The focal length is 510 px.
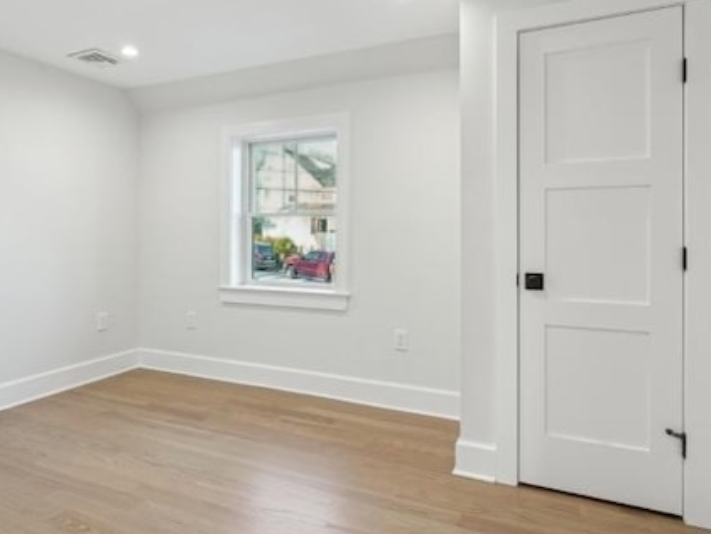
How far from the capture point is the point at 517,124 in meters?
2.49

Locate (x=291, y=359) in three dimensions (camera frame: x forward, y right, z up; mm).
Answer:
(3979, -513, -721)

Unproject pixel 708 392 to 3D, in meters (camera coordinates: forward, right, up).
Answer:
(2.24, 1.46, -0.52)

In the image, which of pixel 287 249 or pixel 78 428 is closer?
pixel 78 428

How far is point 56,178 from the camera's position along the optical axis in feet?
12.3

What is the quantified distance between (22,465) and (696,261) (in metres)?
3.36

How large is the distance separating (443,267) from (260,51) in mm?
1938

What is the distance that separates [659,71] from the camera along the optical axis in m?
2.29

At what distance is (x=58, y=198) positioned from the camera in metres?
3.76

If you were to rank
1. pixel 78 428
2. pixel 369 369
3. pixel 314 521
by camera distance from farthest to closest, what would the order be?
1. pixel 369 369
2. pixel 78 428
3. pixel 314 521

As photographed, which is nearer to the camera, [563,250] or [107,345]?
[563,250]

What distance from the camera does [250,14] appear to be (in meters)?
2.88

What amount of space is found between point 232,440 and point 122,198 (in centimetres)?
250

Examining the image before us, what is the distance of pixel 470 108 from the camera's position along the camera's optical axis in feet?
8.46

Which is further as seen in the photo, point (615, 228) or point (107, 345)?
point (107, 345)

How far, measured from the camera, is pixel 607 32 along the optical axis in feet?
7.72

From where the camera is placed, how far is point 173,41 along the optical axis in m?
3.23

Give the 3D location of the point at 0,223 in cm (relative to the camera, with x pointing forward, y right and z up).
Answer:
(337, -247, 30)

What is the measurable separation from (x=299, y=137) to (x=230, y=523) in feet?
9.52

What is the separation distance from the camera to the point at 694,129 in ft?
7.31

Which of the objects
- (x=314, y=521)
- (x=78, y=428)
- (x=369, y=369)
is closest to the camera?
(x=314, y=521)

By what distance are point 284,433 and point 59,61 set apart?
10.2ft

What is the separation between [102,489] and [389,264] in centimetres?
221
